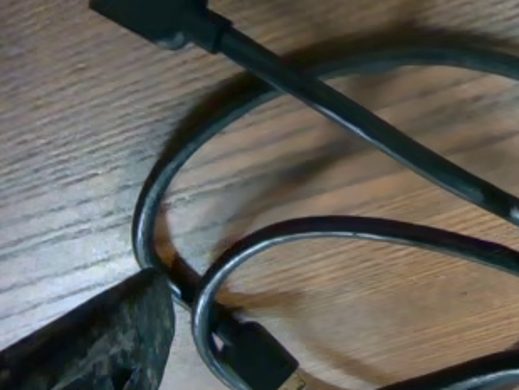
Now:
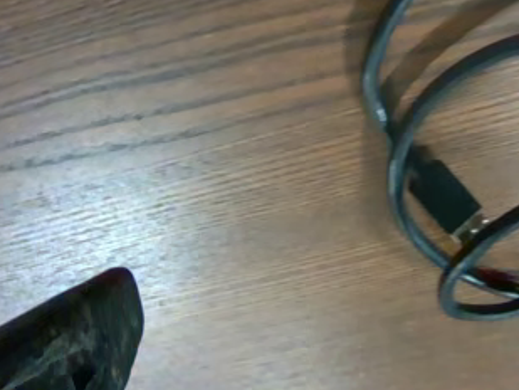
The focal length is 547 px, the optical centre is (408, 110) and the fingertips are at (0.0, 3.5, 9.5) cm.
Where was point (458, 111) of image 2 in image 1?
[259, 276]
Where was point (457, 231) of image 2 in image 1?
out of view
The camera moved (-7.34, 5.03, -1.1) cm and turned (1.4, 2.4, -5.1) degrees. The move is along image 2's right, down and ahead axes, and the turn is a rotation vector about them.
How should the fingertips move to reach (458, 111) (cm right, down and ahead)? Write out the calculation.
In image 1: (259, 276)
Lens distortion: small
Corrected for the turn = (259, 276) rotated by (-1.4, -2.4, 5.1) degrees = (218, 278)
Disparity in x = 218 - 458 = -240 px
Pixels from centre = 218 - 408 = -190 px
Depth = (focal length * move right - pixels from centre * move ahead) / disparity = (547 * (-7.34) - (-190) * (-1.1)) / (-240) = (-4014.98 - 209) / (-240) = -4223.98 / (-240) = 17.6 cm
Right of the camera = (x - centre x) * depth / focal length = (458 - 408) * 17.6 / 547 = 1.6 cm
Down from the camera = (y - centre y) * depth / focal length = (111 - 110) * 17.6 / 547 = 0.0 cm
Offset = (right, down, depth) - fingertips = (1.6, 0.0, 17.6) - (0.0, 3.5, 9.5) = (1.6, -3.5, 8.1) cm
Between the fingers? no
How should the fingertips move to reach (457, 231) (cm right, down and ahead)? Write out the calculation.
In image 1: out of view, so can't triangulate
Depth ~ 17.7 cm
Right of the camera = (x - centre x) * depth / focal length = (457 - 408) * 17.7 / 547 = 1.6 cm
Down from the camera = (y - centre y) * depth / focal length = (231 - 110) * 17.7 / 547 = 3.9 cm
Offset = (right, down, depth) - fingertips = (1.6, 3.9, 17.7) - (0.0, 3.5, 9.5) = (1.6, 0.4, 8.2) cm
Between the fingers? no
